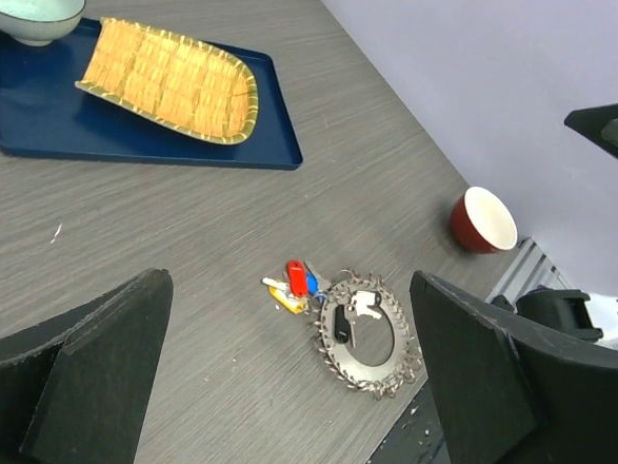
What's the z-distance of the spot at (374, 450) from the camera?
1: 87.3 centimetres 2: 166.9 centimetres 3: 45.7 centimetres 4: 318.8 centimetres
3
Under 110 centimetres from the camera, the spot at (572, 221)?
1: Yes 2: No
1
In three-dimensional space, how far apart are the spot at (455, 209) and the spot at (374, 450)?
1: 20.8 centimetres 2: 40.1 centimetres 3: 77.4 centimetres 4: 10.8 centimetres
2
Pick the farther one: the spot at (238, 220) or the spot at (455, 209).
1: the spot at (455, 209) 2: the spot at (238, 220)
1
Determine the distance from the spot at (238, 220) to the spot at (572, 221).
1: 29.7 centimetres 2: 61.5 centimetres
2
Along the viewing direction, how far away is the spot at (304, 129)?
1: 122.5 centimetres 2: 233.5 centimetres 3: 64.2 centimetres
3
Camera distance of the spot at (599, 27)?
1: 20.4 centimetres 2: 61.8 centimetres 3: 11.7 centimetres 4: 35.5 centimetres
2
